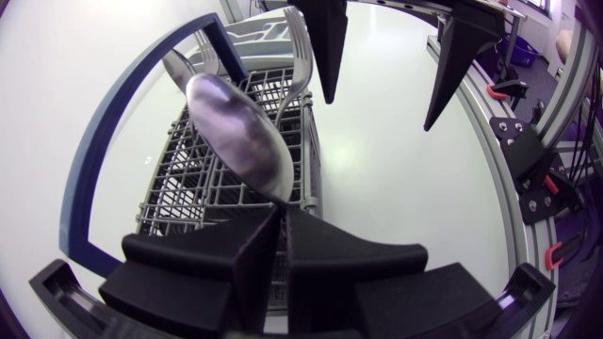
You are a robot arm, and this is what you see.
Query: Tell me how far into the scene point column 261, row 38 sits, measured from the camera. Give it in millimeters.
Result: 486
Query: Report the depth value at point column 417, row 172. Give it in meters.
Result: 0.24
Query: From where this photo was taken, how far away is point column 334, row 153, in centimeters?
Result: 29
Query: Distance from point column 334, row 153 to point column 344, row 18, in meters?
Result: 0.18
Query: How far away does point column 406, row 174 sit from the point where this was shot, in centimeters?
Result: 24
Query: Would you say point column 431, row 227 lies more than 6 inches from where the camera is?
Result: yep
